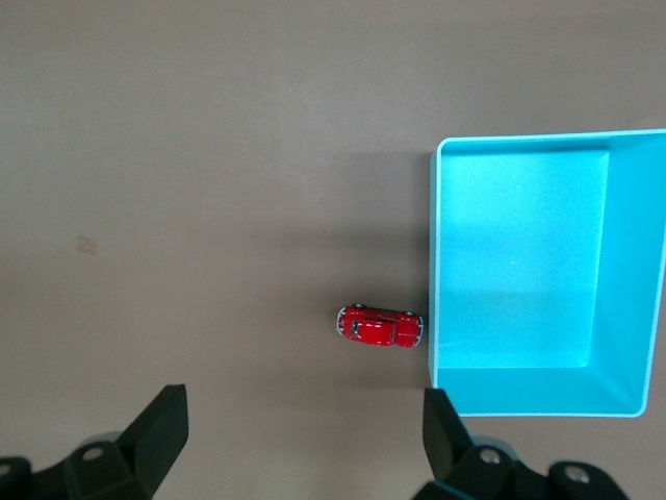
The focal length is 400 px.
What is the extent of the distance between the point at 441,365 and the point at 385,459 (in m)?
0.17

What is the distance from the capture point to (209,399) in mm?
604

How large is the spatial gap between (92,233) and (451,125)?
0.51m

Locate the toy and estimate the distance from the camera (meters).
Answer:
[380, 326], 0.517 meters

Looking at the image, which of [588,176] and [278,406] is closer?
[588,176]

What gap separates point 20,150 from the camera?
1.785 feet

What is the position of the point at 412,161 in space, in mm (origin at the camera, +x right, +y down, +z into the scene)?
(98, -114, 511)

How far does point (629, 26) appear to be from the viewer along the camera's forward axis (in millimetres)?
462

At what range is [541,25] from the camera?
1.536 feet

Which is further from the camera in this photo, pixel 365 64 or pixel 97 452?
pixel 365 64

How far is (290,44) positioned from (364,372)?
0.45 m

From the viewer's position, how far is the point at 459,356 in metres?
0.56

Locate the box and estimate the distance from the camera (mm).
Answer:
[520, 261], 529 mm

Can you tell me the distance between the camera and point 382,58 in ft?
1.60

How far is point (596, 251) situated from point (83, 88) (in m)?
0.70

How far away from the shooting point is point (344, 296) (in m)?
0.56

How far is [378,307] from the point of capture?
55.7 centimetres

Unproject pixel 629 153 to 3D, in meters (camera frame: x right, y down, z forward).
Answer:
(0.337, -0.112, 0.458)

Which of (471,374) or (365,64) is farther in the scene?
(471,374)
